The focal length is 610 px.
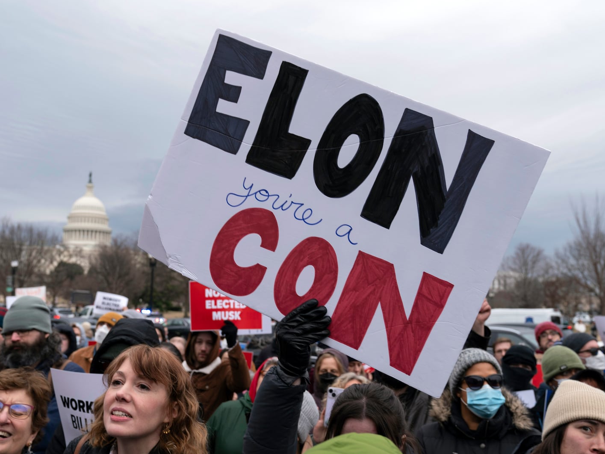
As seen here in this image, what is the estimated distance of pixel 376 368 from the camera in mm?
2450

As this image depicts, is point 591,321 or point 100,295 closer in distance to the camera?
point 100,295

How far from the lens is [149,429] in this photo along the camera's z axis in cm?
254

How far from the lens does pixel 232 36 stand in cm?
270

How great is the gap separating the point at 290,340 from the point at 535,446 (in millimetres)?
1708

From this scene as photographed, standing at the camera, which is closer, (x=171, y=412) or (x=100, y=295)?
(x=171, y=412)

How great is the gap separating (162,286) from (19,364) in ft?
180

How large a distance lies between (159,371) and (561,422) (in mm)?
1949

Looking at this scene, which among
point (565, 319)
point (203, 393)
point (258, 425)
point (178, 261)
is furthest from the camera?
point (565, 319)

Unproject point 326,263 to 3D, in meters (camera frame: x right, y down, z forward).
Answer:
(0.10, 0.15, 2.59)

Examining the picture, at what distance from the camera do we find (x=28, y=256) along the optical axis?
172 ft

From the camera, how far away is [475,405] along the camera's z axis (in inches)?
144

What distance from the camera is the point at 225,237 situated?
2.67 metres

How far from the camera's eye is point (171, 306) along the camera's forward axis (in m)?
59.7

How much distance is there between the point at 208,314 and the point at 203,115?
4263 millimetres

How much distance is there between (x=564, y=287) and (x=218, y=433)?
174ft

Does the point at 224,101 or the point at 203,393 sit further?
the point at 203,393

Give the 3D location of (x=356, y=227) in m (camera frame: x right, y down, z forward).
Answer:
(0.23, 0.00, 2.64)

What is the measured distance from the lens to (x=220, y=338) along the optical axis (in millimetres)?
6149

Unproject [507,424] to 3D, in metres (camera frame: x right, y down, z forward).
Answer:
(1.20, 1.16, 3.61)

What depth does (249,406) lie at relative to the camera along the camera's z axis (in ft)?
13.9

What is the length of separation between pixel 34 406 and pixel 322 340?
179 centimetres

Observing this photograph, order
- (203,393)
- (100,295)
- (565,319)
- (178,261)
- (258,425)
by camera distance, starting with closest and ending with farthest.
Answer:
(258,425) < (178,261) < (203,393) < (100,295) < (565,319)
